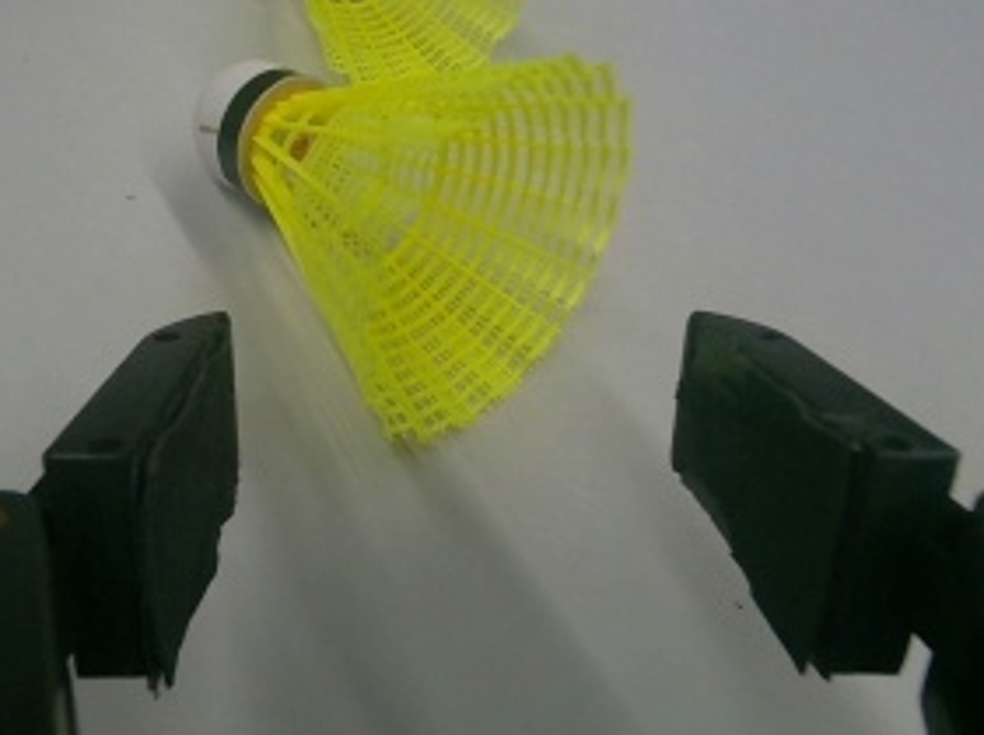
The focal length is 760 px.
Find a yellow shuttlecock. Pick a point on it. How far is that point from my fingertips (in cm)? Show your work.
Where the fingertips would meet: at (450, 359), depth ≈ 11.2 cm
Yellow shuttlecock: at (467, 295), depth ≈ 14.8 cm
Ahead = object depth − fingertip depth = 14.8 − 11.2 = 3.6 cm
Right of the fingertips ≈ 0.6 cm
Down from the fingertips ≈ -1.0 cm
Straight-line distance = √(ahead² + right² + down²) = √(3.6² + 0.6² + (-1.0)²) = 3.8 cm
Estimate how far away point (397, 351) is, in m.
0.141
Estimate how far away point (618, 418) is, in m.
0.144
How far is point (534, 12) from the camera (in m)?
0.219
